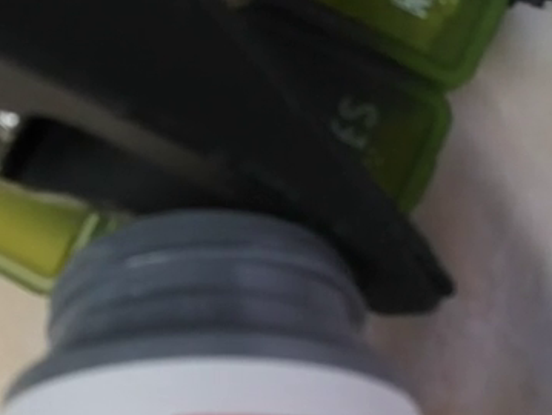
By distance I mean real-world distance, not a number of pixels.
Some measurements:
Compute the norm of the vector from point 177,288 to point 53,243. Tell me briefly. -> Close to 4.9 centimetres.
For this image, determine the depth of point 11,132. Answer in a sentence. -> The camera is 9.8 centimetres from point 11,132.
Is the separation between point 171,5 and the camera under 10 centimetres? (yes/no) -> yes
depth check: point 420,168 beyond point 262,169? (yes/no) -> yes
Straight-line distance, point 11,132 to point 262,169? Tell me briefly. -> Estimated: 3.6 centimetres.
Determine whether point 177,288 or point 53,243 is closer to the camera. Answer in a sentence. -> Point 177,288 is nearer the lens.
